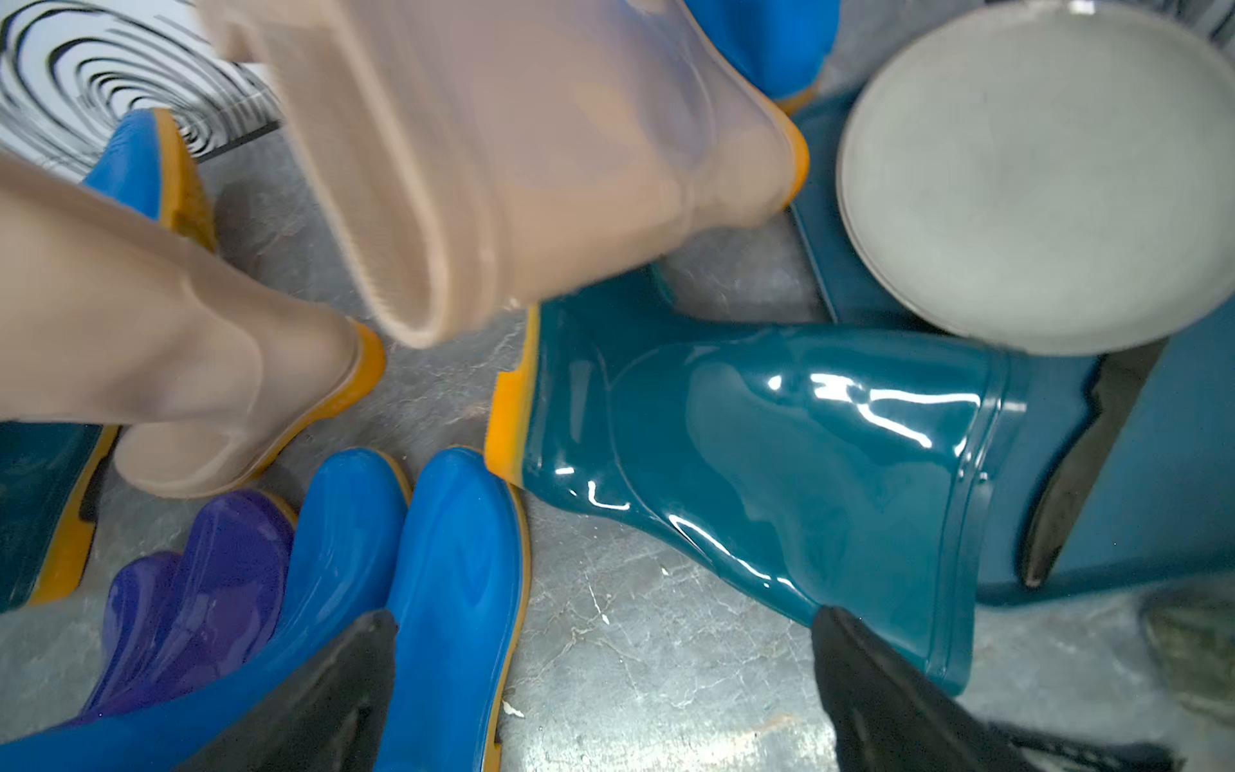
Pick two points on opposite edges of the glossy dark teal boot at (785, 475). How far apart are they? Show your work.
True size ~ 27.3 cm
Edges: (492, 409), (982, 521)
Apparent size = sqrt((982 - 492)**2 + (521 - 409)**2) = 503 px
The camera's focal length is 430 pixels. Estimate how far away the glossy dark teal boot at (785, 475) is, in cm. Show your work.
Depth = focal length * true size / apparent size = 430 * 27.3 / 503 = 23.3 cm
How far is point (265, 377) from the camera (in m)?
0.289
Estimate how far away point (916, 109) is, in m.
0.276
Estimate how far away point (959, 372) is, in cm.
22.0
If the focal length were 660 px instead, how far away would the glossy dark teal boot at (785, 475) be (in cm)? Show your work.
Depth = focal length * true size / apparent size = 660 * 27.3 / 503 = 35.8 cm
